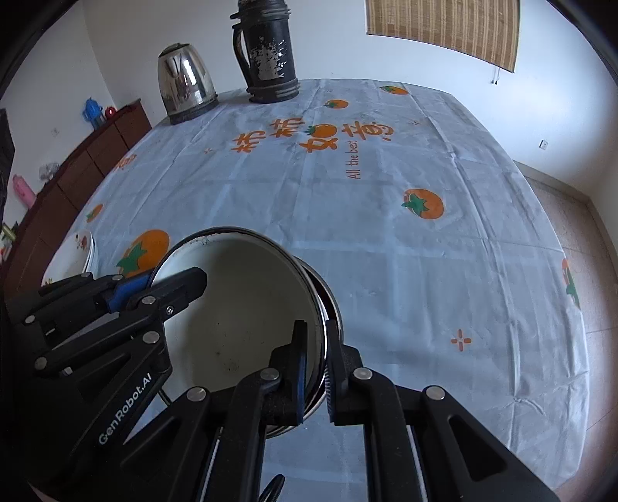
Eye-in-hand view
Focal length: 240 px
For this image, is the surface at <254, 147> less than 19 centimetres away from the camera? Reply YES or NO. NO.
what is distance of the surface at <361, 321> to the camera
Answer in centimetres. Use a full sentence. Seen from the camera, the surface at <361, 321> lies at a depth of 19.3 centimetres.
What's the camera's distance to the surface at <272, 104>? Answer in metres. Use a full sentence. The surface at <272, 104> sits 0.470 metres from the camera.
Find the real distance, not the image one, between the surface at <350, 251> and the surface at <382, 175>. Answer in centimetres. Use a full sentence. Measured point to point, the surface at <350, 251> and the surface at <382, 175> are 13.3 centimetres apart.
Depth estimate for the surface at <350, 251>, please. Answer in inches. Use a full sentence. The z-distance from the camera to the surface at <350, 251> is 9.0 inches.
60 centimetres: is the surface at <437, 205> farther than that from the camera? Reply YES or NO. NO.
